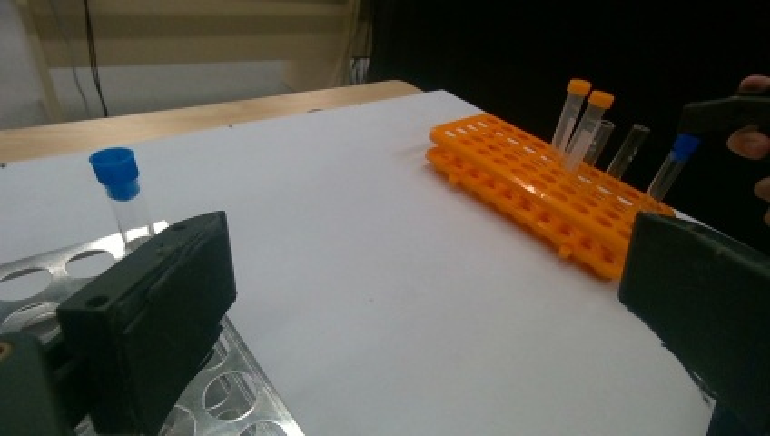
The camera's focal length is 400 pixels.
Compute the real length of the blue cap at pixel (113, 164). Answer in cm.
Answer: 2.2cm
